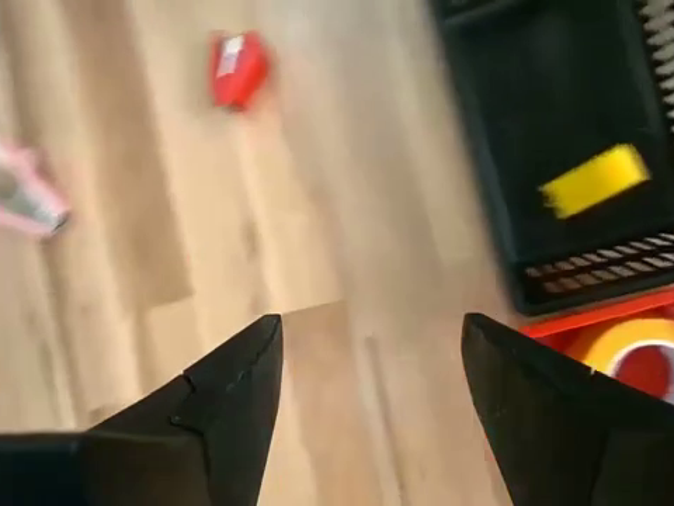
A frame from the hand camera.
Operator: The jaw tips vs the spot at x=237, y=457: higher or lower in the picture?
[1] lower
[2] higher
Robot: 2
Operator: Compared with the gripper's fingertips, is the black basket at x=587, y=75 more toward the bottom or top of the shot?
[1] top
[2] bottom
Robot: 1
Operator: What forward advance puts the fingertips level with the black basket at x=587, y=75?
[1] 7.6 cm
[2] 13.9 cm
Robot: 2
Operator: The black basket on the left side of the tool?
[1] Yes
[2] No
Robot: 2
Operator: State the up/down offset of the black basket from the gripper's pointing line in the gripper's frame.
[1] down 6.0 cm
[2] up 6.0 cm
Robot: 2
